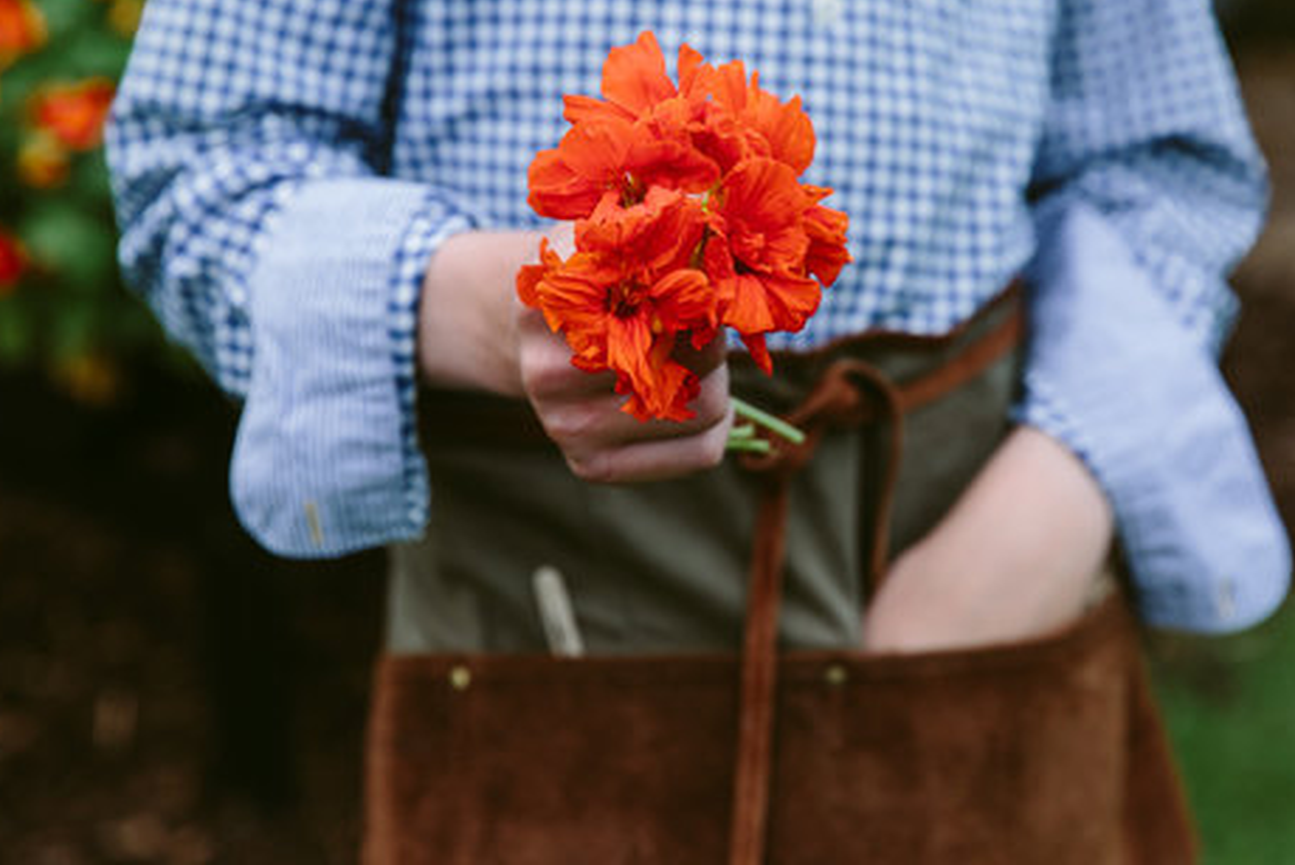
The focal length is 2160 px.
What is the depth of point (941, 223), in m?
1.074
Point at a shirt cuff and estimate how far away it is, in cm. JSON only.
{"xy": [1150, 429], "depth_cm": 111.6}
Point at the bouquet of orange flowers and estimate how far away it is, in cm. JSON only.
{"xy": [679, 223], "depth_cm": 75.0}
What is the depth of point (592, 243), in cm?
75.2
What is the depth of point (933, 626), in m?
1.054
